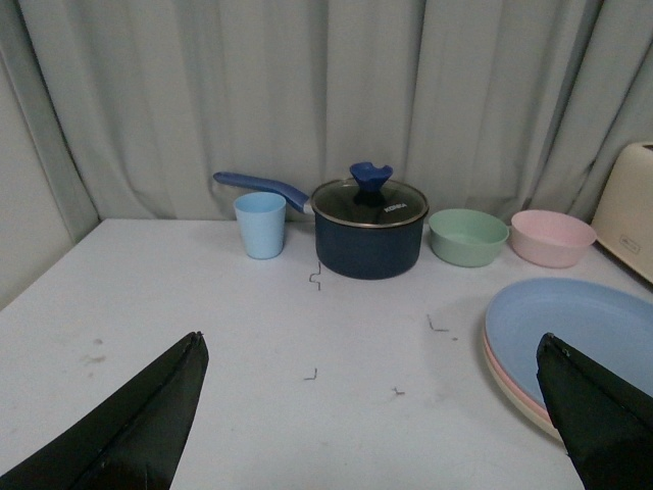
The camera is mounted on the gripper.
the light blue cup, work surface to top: 86 mm
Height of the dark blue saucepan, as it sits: 138 mm
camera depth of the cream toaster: 600 mm
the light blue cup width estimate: 65 mm
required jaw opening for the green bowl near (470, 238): 109 mm
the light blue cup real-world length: 103 mm
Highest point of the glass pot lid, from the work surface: 140 mm
